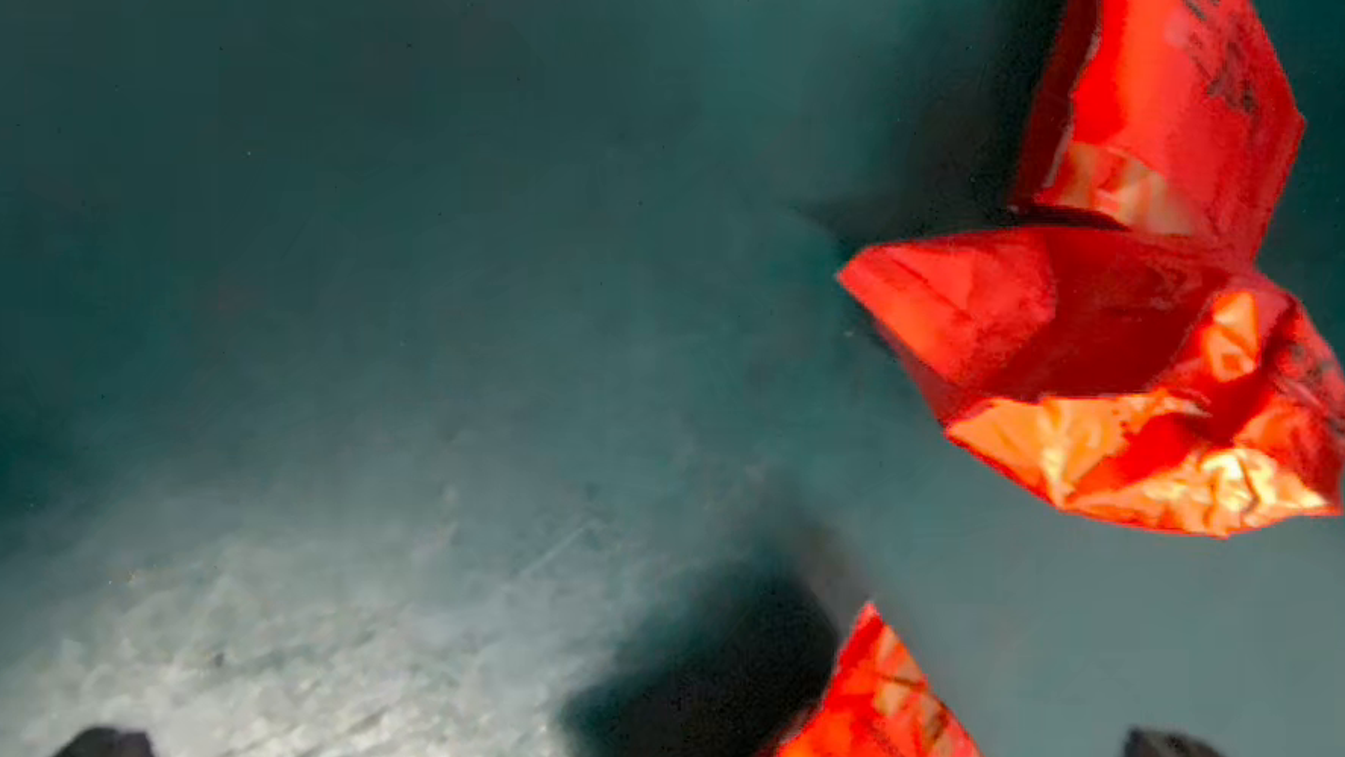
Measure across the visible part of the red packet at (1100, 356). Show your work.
Physical span ≈ 4.2 cm
Edges: (1069, 512), (1125, 234)
Span in the image = sqrt((1125 - 1069)^2 + (512 - 234)^2) = 284 px
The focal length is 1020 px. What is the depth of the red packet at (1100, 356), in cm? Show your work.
Depth = focal length * physical span / span in the image = 1020 * 4.2 / 284 = 15.1 cm
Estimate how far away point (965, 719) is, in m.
0.197
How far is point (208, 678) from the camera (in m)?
0.133
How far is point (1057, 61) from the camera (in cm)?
18.2
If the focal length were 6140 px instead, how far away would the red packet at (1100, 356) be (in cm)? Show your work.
Depth = focal length * physical span / span in the image = 6140 * 4.2 / 284 = 90.8 cm
